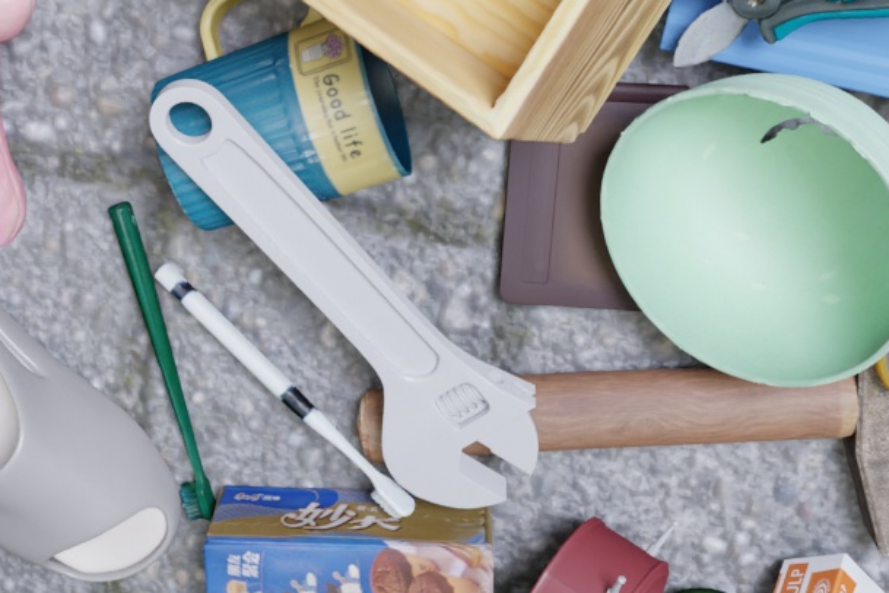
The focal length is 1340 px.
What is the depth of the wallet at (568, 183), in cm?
67.8
